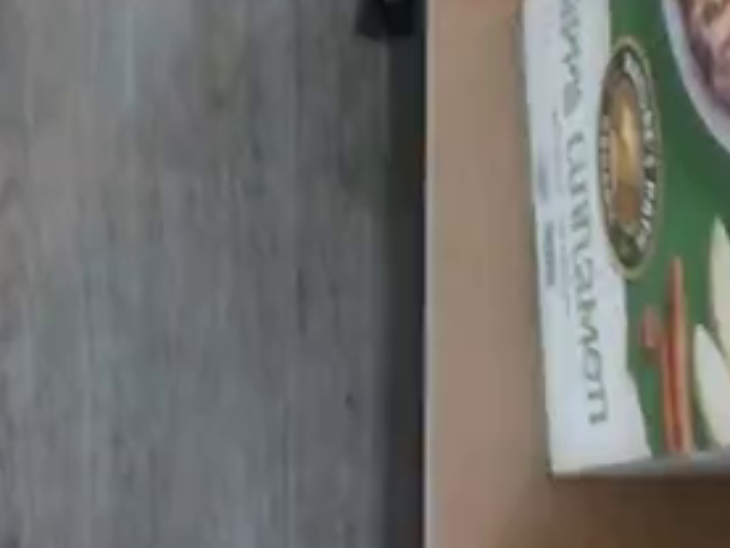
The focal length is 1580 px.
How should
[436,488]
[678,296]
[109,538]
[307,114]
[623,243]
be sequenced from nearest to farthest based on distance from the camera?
[678,296]
[623,243]
[436,488]
[109,538]
[307,114]

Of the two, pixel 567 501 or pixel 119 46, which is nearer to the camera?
pixel 567 501

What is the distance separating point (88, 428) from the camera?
1.522ft

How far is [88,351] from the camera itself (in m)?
0.468

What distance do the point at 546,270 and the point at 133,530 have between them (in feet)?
0.497

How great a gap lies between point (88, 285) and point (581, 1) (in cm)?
18.4

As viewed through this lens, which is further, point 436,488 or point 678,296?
point 436,488

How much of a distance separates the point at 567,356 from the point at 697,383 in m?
0.076

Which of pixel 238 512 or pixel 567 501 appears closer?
pixel 567 501

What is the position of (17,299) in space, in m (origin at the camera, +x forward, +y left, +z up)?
(0.468, 0.103, -0.007)

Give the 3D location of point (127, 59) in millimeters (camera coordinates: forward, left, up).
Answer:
(487, 73, 66)

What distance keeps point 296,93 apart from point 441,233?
104 mm

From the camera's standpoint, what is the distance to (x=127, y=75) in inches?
19.15

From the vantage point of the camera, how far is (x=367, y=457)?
0.474 meters

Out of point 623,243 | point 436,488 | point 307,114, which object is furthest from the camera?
point 307,114

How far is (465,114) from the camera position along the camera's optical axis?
41.5 cm

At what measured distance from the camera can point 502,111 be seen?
1.366 ft

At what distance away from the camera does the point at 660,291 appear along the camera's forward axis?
314 millimetres

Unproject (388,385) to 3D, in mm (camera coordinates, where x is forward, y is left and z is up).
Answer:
(478, -7, -34)

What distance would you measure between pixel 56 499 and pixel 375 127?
0.148 m

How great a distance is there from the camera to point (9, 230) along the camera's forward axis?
47.2cm

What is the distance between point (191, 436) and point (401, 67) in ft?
0.430

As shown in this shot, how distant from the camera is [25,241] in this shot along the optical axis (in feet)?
1.549
